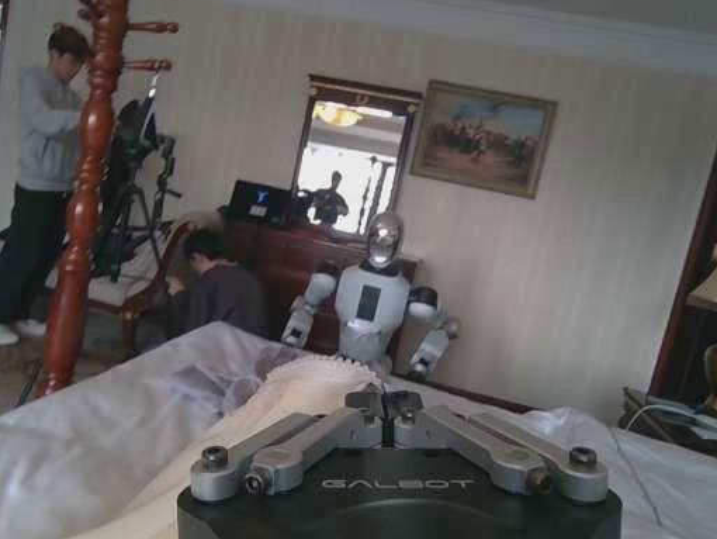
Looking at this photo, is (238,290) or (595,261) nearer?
(238,290)

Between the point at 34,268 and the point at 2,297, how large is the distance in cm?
22.7

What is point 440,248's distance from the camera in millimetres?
3600

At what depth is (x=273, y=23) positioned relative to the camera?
3.657 meters

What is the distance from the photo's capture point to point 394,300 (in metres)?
2.175

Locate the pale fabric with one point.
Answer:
[121, 531]

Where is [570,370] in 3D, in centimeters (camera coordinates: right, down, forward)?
(135.1, 64.8, 351.8)

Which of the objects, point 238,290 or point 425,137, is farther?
point 425,137

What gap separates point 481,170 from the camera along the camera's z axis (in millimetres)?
3507

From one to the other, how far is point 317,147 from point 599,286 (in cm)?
200.7

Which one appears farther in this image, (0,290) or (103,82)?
(0,290)

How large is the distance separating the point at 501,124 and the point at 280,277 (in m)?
1.673

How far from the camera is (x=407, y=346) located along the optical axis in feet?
11.658

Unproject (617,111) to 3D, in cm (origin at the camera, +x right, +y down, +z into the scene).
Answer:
(157.6, -95.8, 335.2)

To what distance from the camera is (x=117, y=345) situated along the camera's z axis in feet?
10.663

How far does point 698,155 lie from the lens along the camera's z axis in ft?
10.802

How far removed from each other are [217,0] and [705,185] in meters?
3.330

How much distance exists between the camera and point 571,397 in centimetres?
352.8
